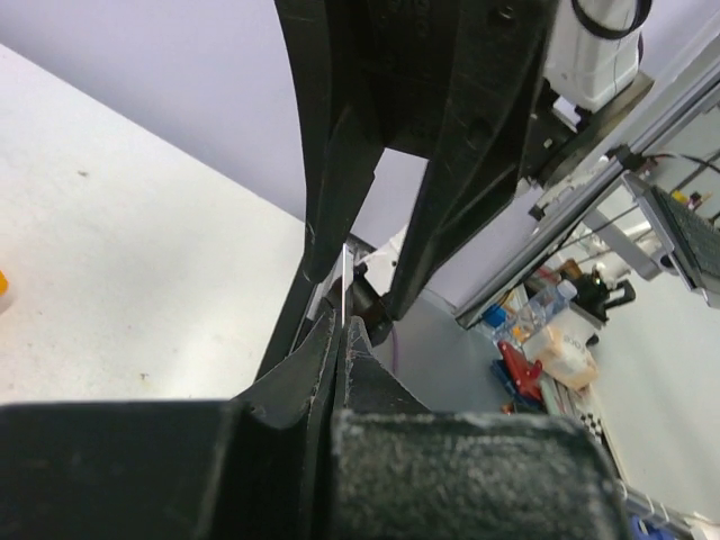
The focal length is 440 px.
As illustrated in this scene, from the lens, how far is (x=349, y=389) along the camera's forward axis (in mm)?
84

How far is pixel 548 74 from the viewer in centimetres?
39.5

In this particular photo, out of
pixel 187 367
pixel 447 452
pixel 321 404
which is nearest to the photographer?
pixel 447 452

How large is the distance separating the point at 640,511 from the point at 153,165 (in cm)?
98.4

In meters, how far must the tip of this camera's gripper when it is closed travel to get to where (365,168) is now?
0.08

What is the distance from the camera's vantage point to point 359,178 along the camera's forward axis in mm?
199

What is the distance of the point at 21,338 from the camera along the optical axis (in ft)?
1.32

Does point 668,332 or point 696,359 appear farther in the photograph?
point 668,332

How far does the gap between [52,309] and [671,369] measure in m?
2.42

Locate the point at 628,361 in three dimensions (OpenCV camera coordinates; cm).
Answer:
(140.3, 44.9, 227.1)

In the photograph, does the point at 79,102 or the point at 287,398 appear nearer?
the point at 287,398

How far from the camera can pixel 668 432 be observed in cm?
191.6

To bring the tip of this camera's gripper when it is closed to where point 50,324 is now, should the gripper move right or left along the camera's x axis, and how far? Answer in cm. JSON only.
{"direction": "left", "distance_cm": 29.3}

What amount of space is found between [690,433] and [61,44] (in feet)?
7.92

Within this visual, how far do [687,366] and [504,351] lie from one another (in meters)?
1.71

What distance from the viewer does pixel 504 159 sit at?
17.1 centimetres

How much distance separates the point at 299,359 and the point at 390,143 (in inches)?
5.48

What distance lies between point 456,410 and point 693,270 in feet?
1.19

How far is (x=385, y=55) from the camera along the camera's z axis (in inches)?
6.47

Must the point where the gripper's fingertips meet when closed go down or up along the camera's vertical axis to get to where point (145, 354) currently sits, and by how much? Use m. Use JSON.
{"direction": "down", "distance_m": 0.066}

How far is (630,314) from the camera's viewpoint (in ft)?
7.85

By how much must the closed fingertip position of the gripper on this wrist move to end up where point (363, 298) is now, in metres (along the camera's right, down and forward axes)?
(0.012, 0.009, 0.345)

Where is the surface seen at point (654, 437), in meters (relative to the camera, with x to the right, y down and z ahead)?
(1.331, 0.727, 1.962)

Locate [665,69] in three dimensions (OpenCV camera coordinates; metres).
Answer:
(0.478, -0.320, 0.679)

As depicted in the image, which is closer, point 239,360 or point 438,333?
point 239,360

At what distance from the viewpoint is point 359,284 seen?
1.631ft

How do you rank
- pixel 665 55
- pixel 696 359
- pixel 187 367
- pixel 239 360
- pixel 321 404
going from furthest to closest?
pixel 696 359 > pixel 665 55 > pixel 239 360 > pixel 187 367 > pixel 321 404
